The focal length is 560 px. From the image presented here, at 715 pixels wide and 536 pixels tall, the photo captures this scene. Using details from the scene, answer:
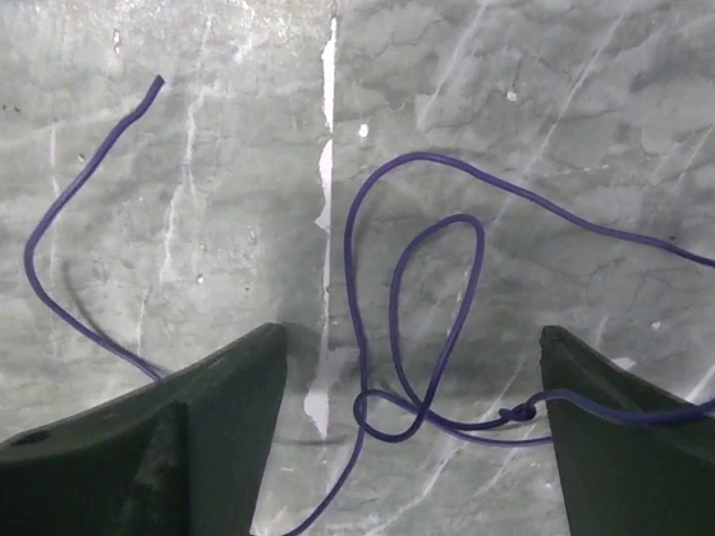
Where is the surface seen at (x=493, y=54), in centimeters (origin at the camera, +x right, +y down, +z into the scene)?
(3.2, -5.0, 12.5)

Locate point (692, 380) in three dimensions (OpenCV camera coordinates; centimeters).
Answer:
(9.8, 3.3, 15.0)

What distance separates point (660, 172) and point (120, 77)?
132 mm

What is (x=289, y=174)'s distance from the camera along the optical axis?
14.1 cm

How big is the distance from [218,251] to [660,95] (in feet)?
0.385

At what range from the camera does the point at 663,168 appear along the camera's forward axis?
0.427 ft

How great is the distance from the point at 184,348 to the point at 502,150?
0.333 feet

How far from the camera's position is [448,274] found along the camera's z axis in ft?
0.480

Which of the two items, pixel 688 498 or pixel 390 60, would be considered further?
pixel 390 60

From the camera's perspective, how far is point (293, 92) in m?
0.134

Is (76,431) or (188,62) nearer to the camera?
(76,431)

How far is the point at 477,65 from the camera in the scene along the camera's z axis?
0.416ft

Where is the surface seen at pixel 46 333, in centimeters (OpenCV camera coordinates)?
(-8.4, 1.8, 16.4)

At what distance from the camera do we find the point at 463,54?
126 millimetres

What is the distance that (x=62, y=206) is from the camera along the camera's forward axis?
0.150 m

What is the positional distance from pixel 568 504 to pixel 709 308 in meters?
0.070

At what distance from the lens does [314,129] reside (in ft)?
0.447

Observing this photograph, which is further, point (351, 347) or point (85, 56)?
point (351, 347)

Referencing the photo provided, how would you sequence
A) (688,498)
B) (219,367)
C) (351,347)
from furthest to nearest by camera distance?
(351,347), (219,367), (688,498)

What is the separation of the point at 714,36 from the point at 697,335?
7.9 centimetres

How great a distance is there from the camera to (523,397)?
0.158 m

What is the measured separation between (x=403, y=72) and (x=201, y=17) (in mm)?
47

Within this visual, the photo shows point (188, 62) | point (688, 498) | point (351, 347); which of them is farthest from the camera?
point (351, 347)
